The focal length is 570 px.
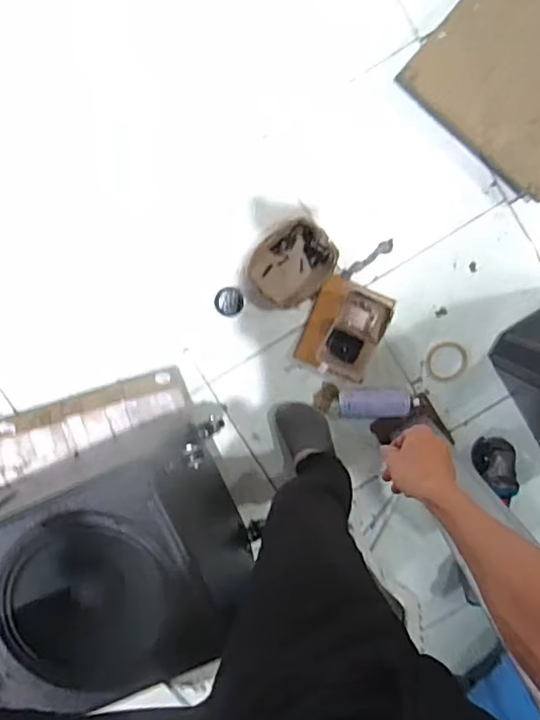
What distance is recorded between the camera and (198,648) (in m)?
0.916

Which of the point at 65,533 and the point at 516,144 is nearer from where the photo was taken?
the point at 65,533

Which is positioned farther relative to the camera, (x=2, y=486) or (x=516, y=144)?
(x=2, y=486)

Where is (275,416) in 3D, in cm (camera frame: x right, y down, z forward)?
(1.7, 12.6, 131.5)

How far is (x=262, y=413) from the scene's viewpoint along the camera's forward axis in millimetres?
1331

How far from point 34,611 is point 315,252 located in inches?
33.54

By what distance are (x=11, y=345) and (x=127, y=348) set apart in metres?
0.250

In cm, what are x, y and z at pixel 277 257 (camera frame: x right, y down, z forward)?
(2.0, -22.8, 125.9)

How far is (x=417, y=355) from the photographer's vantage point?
4.236ft

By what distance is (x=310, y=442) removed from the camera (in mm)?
1307

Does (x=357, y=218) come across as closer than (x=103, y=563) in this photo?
No

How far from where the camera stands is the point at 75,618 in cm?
97.5

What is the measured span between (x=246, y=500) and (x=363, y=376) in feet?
1.293

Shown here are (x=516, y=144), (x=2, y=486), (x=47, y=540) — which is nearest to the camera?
(x=47, y=540)

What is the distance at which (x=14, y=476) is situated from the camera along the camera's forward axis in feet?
4.084

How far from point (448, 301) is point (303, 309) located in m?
0.330

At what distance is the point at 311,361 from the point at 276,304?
0.507 ft

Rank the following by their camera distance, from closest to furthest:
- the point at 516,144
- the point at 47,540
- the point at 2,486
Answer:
the point at 47,540, the point at 516,144, the point at 2,486

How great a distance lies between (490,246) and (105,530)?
959 mm

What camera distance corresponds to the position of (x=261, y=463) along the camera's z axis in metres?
1.346

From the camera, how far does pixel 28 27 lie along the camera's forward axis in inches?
48.17

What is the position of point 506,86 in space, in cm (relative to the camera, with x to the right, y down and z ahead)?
(47.2, -54.6, 108.8)

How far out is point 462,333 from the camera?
4.181ft
